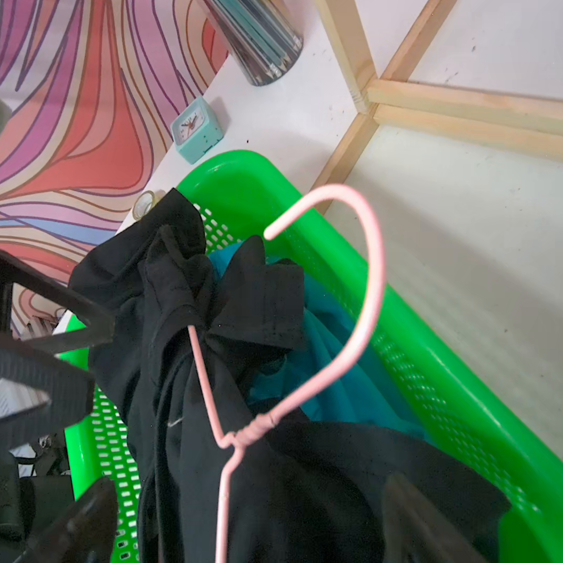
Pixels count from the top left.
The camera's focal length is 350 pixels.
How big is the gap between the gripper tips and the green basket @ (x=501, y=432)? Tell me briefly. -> Distance from the fingertips to the green basket @ (x=501, y=432): 12 cm.
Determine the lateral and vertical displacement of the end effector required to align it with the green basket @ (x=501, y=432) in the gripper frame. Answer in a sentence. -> Go 10 cm to the right and 3 cm down.
